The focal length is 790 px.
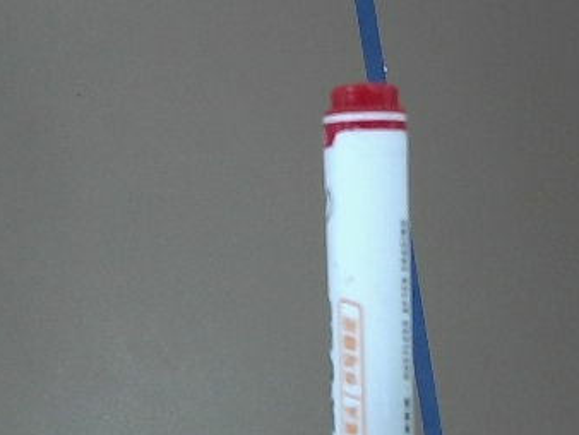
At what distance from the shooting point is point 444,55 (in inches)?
16.18

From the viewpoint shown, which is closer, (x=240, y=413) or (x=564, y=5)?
(x=564, y=5)

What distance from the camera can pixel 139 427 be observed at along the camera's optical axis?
0.490 metres

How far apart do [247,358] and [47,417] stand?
0.449 feet

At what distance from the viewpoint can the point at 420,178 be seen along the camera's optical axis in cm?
42.6

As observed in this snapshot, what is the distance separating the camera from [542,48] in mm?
400

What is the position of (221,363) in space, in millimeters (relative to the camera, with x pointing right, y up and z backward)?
(-40, -86, -471)

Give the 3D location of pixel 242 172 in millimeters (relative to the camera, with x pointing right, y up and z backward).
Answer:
(-26, 26, -446)

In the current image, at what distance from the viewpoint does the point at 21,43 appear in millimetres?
460

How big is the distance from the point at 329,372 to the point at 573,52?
0.719 feet

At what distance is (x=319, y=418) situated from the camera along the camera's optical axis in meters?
0.464

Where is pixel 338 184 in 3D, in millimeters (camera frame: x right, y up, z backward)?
(8, 5, -130)

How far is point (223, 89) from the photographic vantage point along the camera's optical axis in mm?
440

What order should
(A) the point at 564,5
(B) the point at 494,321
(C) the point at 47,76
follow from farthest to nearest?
(C) the point at 47,76 → (B) the point at 494,321 → (A) the point at 564,5

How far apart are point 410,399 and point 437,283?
0.306 meters

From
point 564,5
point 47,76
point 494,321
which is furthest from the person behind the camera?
point 47,76

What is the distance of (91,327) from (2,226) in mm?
81

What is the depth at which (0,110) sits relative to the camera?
0.470 m

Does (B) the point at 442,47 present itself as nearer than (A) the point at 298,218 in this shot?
Yes

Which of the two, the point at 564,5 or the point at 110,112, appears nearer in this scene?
the point at 564,5

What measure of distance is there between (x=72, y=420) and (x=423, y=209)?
253 millimetres

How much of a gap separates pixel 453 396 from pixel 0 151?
298mm

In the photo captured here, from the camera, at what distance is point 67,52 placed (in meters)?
0.455
